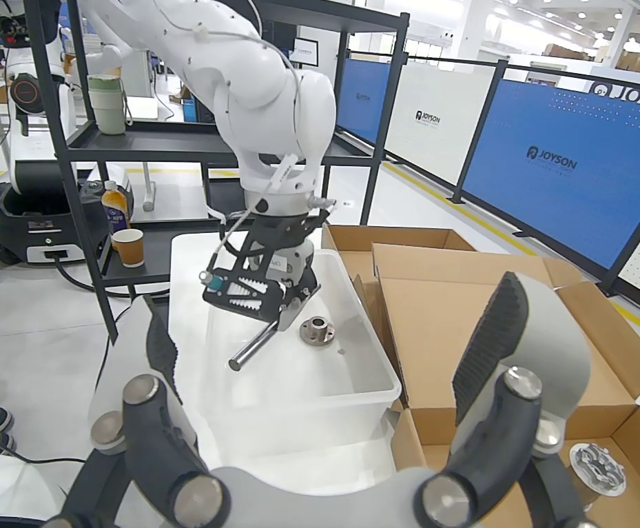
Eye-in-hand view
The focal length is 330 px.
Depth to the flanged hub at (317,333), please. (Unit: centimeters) 49.3 cm
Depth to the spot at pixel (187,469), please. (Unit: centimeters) 6.5 cm
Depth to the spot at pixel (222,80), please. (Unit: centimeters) 29.7 cm
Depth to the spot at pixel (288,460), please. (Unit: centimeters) 35.4 cm
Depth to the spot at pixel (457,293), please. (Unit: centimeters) 50.3 cm
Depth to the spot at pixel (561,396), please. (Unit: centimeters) 7.4 cm
